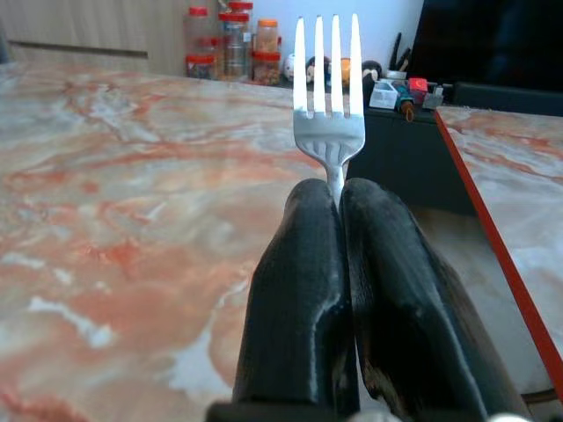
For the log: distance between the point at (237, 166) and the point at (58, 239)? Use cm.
~19.9 centimeters
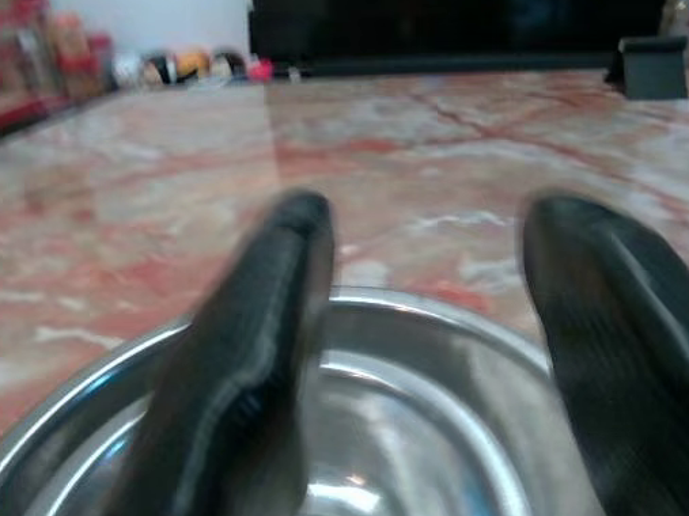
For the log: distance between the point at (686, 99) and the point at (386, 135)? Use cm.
~32.3 centimeters
